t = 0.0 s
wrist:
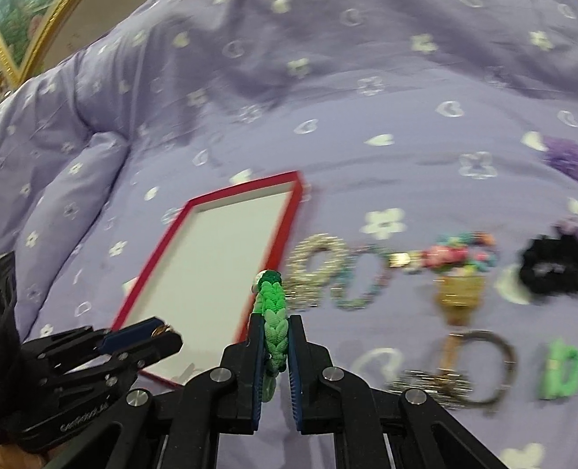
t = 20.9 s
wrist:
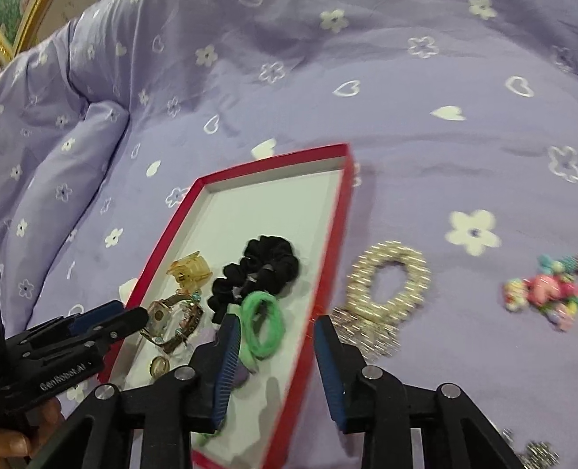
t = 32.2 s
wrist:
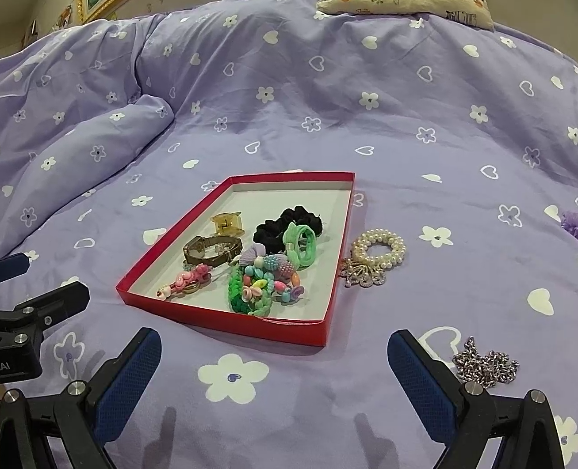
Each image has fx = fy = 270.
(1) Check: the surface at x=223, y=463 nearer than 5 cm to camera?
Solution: No
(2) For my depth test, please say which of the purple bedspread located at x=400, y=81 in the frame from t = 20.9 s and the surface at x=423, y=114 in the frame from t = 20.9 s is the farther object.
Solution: purple bedspread located at x=400, y=81 in the frame from t = 20.9 s
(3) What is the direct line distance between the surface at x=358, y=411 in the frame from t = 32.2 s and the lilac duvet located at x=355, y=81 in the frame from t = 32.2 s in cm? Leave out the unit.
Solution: 59.2
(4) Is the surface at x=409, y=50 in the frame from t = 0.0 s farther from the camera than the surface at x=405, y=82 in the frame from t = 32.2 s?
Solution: No
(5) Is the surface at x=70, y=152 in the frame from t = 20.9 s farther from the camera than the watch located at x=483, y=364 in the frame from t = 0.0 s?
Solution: Yes
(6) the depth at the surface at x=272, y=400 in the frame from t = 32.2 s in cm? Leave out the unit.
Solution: 13.6
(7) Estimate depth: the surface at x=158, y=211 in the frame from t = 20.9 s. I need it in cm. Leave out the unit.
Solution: 37.6
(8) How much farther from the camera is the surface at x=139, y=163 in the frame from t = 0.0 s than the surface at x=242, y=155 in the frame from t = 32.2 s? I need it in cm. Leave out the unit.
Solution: 10.5
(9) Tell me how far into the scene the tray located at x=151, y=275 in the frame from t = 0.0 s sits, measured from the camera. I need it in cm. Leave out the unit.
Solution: 35.8
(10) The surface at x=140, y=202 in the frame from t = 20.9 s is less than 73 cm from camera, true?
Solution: Yes
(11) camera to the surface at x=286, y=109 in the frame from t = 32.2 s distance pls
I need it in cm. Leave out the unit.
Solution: 57.5
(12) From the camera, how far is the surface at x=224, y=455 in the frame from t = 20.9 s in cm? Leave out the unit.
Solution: 13.5
